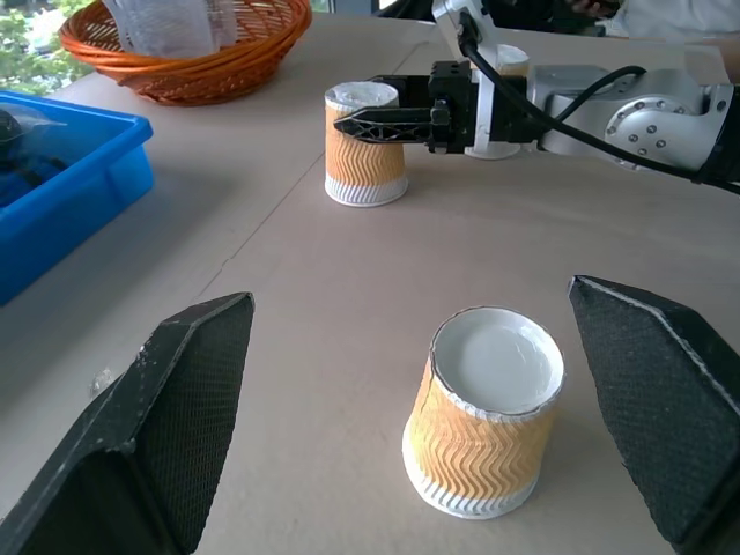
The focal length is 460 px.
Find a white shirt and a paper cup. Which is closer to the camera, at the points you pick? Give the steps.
White shirt: at (641, 17), depth ≈ 91.8 cm
Paper cup: at (476, 433), depth ≈ 18.1 cm
Depths: 18.1 < 91.8
Closer: paper cup
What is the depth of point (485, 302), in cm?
30.8
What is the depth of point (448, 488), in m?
0.208
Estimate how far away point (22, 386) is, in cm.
27.7
